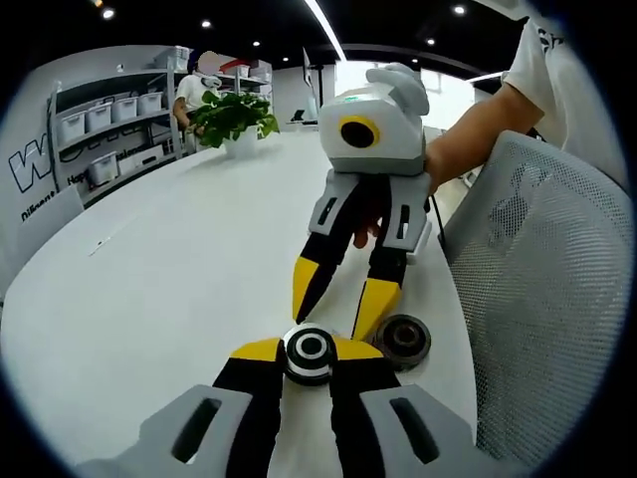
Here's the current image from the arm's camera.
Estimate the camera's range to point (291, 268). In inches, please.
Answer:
~8.7 inches
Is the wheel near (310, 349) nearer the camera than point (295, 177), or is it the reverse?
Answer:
the wheel near (310, 349)
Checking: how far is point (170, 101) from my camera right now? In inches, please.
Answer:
~60.4 inches
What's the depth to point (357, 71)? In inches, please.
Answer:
~156.2 inches
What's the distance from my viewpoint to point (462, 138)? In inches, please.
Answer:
~8.1 inches
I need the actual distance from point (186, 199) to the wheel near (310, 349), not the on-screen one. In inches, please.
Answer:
~17.6 inches
